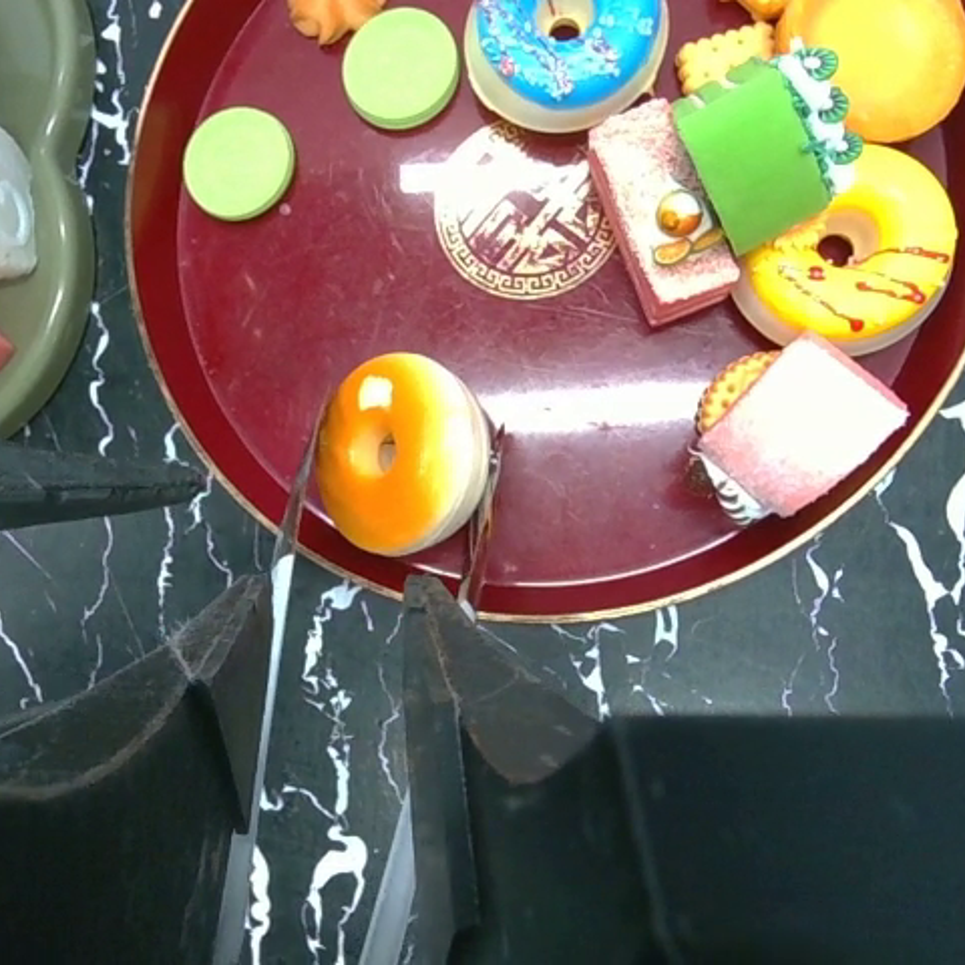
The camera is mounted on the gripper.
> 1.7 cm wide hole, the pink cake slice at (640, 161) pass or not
no
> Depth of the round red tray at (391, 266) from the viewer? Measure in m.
0.333 m
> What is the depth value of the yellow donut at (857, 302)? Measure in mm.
269 mm
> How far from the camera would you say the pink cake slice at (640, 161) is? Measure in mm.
281 mm
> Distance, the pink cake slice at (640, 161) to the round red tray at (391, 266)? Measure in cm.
9.8 cm
